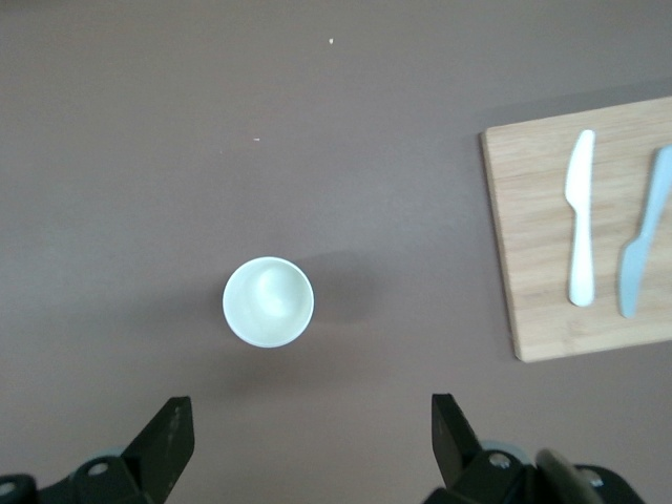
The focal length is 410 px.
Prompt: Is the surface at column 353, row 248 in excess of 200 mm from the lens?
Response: Yes.

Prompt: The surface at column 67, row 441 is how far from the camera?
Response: ~424 mm.

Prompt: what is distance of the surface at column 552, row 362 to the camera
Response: ~413 mm.

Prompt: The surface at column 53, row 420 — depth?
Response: ~424 mm.

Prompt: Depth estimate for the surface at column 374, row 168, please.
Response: ~414 mm.

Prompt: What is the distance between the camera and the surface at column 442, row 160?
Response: ~412 mm.

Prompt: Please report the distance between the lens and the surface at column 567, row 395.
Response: ~413 mm.

